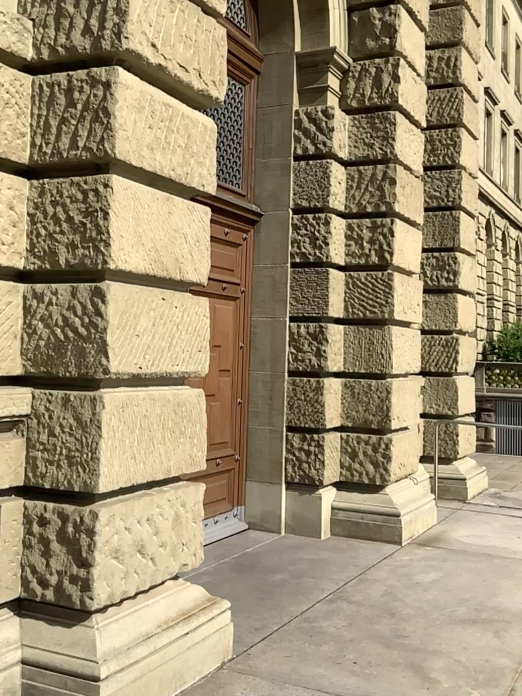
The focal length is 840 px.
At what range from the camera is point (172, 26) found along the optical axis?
4.18m

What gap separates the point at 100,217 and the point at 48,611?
72.4 inches

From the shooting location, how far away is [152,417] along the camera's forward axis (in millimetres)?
4187

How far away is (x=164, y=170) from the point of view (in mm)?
4209

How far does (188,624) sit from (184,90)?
2.69 metres

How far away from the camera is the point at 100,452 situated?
385cm

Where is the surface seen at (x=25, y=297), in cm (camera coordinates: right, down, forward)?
(-111, -24, 395)

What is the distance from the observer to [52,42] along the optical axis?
4.01 meters

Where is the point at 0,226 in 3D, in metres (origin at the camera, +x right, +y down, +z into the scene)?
(-1.22, -0.57, 3.92)

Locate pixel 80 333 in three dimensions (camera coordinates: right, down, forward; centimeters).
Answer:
(-84, -7, 394)

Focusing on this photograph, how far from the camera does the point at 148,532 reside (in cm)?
428

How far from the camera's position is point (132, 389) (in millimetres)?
4068

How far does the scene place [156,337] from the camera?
13.7ft

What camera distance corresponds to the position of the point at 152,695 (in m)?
4.01
